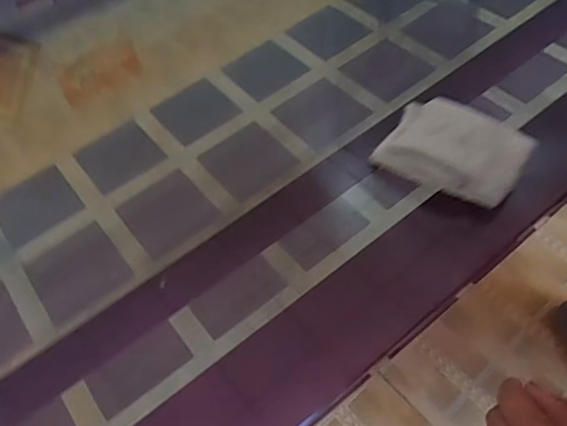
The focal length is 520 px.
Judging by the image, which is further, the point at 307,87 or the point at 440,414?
the point at 307,87

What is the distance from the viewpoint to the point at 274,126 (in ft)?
3.115

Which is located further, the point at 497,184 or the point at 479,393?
the point at 479,393

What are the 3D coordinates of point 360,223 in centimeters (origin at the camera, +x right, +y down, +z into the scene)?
(10.6, 1.4, 71.3)

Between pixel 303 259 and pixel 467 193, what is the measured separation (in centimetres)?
32.8

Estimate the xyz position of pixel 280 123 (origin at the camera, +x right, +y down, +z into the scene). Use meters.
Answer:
(-0.006, -0.165, 0.951)

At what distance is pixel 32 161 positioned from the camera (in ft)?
3.939

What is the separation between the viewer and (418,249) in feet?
1.297

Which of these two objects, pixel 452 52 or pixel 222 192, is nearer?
pixel 222 192

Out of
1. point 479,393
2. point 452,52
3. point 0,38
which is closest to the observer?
point 479,393

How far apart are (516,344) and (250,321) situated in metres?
0.439

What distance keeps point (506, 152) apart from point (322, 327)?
0.201 m

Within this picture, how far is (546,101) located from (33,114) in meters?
1.175

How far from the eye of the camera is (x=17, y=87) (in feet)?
4.224

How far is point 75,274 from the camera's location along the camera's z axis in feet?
3.009

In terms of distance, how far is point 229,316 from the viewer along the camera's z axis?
666mm

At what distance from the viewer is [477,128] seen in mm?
420

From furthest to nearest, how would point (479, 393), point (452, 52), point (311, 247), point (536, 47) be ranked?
point (452, 52)
point (479, 393)
point (311, 247)
point (536, 47)

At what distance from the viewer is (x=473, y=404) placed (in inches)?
29.93

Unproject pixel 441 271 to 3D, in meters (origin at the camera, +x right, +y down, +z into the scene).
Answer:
(0.118, 0.043, 0.385)

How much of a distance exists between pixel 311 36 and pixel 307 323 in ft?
2.916

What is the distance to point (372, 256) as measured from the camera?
0.396 m

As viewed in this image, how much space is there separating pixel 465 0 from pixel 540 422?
3.363 feet
